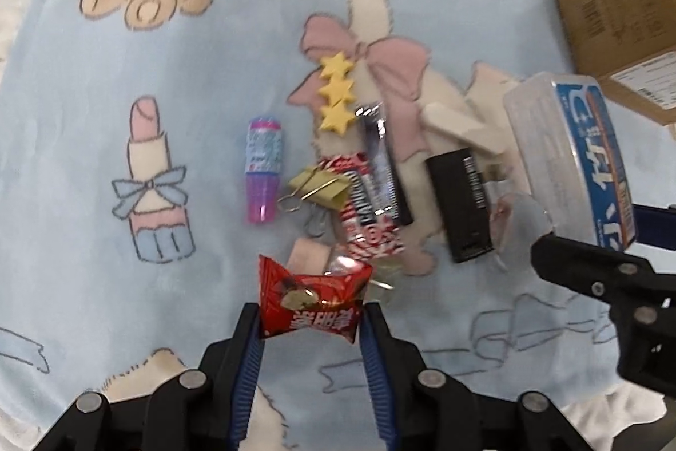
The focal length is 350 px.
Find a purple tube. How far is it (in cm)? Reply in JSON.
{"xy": [265, 170], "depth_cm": 16.8}
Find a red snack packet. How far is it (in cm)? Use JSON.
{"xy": [312, 304], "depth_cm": 10.5}
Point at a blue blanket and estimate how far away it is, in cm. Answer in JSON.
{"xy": [86, 244], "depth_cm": 15.9}
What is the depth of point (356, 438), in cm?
17.3
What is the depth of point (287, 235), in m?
0.175
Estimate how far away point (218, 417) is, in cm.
6.7
